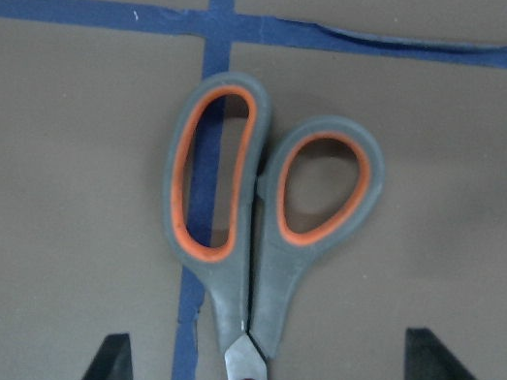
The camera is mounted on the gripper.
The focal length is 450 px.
Q: How far forward must the end effector still travel before its fingertips draw level with the scissors at [250, 322] in cm? Format: JSON
A: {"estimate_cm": 1.1}
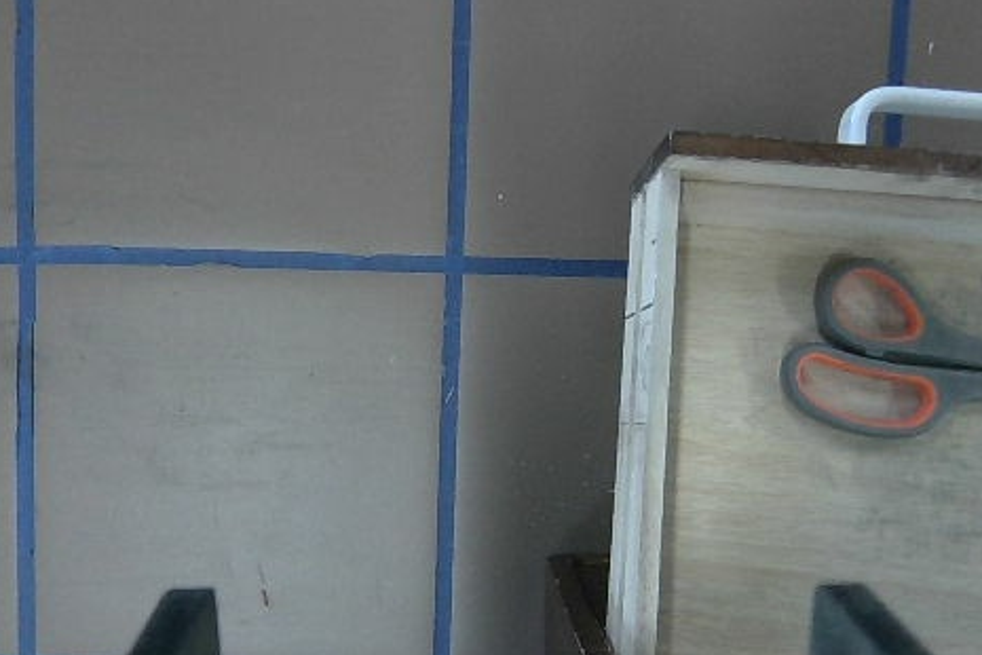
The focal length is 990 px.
Q: How far forward must the end effector still travel before its fingertips draw level with the scissors in cm? Format: JSON
A: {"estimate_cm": 27.7}
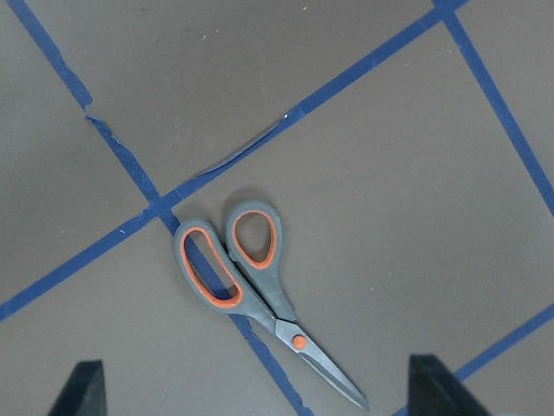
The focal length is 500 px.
Q: How far forward must the end effector still travel before its fingertips draw level with the scissors in cm? Format: JSON
A: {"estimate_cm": 18.8}
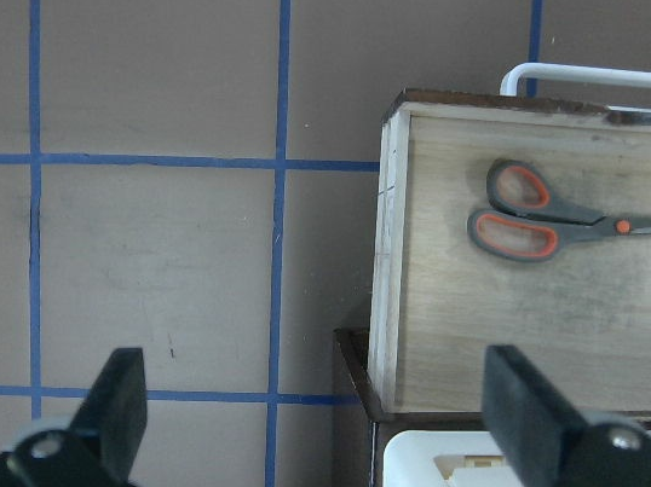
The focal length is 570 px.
Q: How far forward must the end effector still travel before its fingertips draw level with the scissors in cm? Format: JSON
A: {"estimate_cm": 27.6}
